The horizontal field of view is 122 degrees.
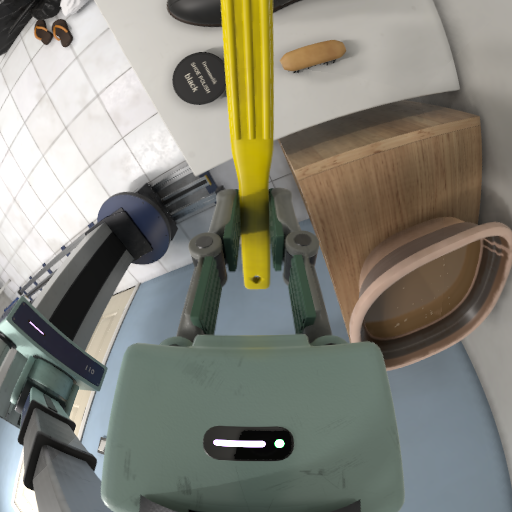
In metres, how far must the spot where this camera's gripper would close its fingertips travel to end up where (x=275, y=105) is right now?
0.239

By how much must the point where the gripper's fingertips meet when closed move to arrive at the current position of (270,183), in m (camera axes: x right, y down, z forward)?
(0.077, -0.363, 1.094)

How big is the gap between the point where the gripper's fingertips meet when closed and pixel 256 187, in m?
0.020

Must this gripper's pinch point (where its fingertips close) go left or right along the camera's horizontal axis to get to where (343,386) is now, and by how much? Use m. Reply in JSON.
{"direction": "right", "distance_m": 0.021}

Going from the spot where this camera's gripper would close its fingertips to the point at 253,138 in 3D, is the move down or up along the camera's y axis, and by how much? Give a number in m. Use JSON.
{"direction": "up", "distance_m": 0.034}

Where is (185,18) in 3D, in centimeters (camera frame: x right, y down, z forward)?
(-8.8, -29.6, 18.4)

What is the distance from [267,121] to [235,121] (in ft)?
0.047

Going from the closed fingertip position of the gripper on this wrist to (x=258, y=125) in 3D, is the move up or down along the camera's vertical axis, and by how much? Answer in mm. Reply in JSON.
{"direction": "up", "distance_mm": 39}

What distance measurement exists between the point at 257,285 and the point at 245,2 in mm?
176

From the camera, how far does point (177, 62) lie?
24.0 centimetres

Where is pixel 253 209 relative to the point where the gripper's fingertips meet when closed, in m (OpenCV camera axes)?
(-0.001, -0.005, -0.004)

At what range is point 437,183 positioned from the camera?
0.298m

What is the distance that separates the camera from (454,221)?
29.5cm

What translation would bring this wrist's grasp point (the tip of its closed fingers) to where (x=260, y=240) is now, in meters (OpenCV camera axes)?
(0.004, 0.011, 0.013)

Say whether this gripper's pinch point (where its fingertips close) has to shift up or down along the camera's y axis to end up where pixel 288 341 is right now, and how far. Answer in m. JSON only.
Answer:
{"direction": "down", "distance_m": 0.044}

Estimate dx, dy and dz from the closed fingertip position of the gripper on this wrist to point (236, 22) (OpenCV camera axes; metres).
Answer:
(-0.007, -0.073, -0.072)

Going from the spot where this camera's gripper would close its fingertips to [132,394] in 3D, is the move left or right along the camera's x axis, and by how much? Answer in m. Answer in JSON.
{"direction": "left", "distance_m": 0.029}

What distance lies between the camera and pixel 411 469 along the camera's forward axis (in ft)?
1.076

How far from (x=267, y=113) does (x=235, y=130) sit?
0.017 metres

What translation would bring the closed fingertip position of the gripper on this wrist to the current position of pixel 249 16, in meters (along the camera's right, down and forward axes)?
(-0.002, -0.073, -0.074)
